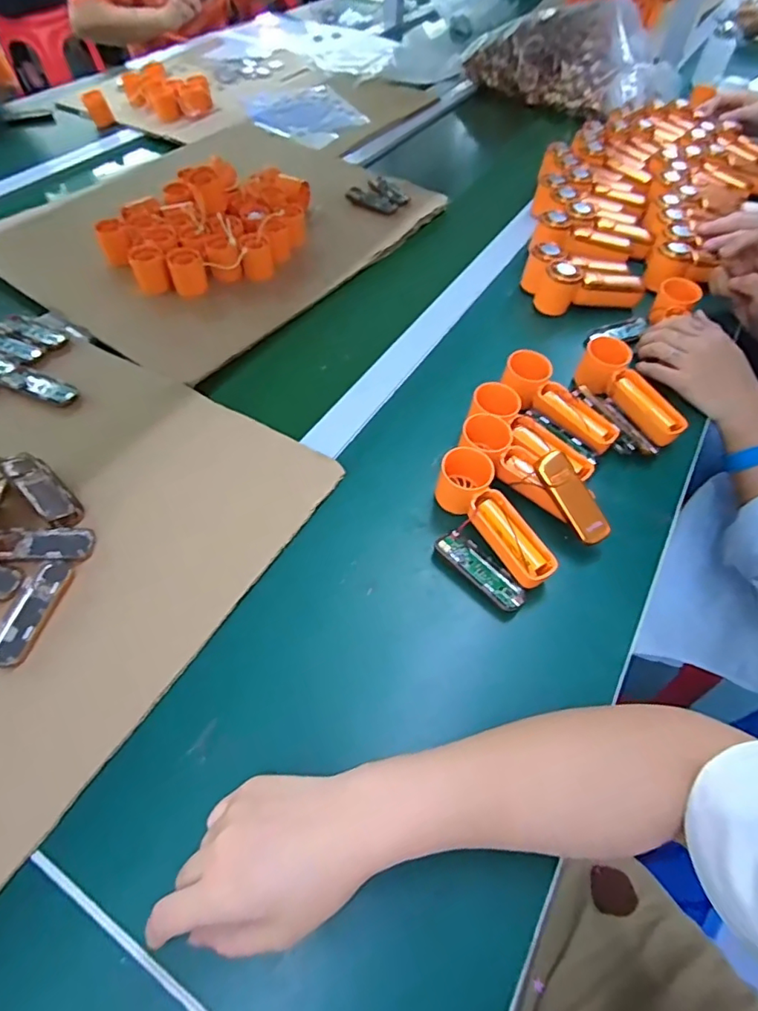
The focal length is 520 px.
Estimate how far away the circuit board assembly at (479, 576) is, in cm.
43.1
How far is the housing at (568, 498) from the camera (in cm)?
44.1
